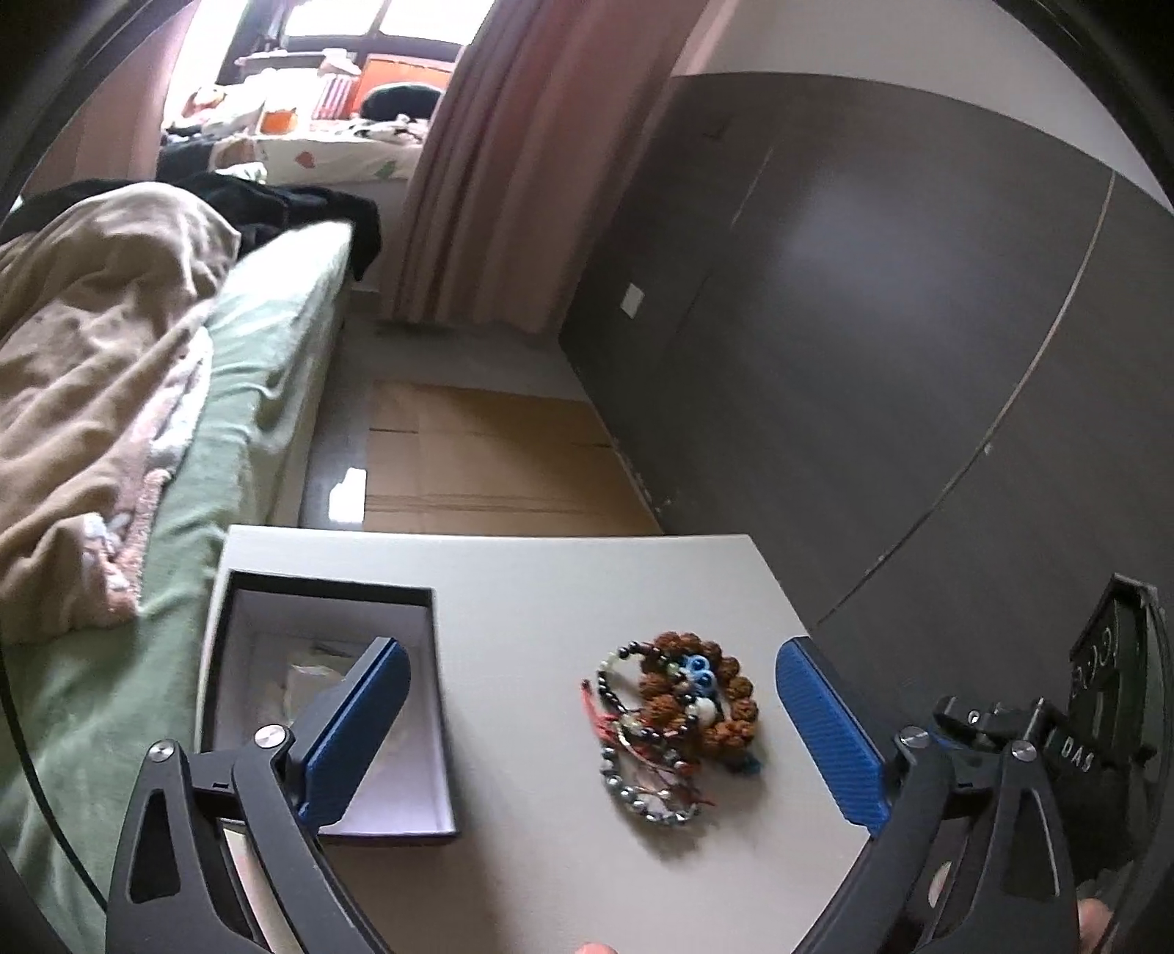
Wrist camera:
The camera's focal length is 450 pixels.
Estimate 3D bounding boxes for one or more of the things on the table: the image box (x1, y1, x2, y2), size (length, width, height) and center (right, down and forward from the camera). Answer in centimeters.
beaded bracelet: [583, 633, 759, 826]; [11.1, 10.9, 2.7]; [5.7, 14.1, 22.9] cm

